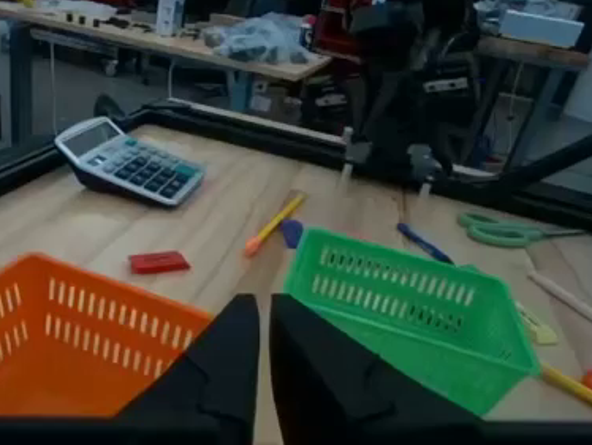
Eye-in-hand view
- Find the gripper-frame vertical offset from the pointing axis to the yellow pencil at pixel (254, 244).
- Down: 11.4 centimetres.
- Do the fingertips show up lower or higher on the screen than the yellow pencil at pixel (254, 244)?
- Lower.
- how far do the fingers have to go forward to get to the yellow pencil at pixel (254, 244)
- 34.3 centimetres.
